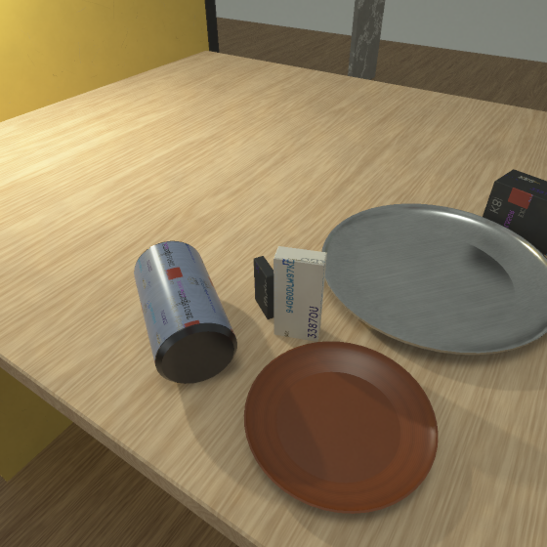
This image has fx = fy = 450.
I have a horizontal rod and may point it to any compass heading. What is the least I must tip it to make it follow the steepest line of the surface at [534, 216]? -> 90°
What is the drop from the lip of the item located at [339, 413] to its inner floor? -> 1.1 centimeters
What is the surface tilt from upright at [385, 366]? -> 62°
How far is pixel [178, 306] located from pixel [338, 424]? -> 15.3 centimeters
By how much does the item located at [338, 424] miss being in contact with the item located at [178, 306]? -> 2.5 centimeters
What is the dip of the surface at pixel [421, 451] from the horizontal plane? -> 25°
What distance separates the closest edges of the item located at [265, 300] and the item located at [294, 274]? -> 0.6 centimeters
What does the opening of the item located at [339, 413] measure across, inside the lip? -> 14.0 centimeters
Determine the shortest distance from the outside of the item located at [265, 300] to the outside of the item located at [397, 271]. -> 5.6 centimeters
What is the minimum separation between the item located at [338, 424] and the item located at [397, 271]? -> 1.9 centimeters
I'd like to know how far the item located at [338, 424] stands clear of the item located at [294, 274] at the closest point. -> 1.1 centimeters
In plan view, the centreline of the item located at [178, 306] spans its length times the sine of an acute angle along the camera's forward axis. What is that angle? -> 69°
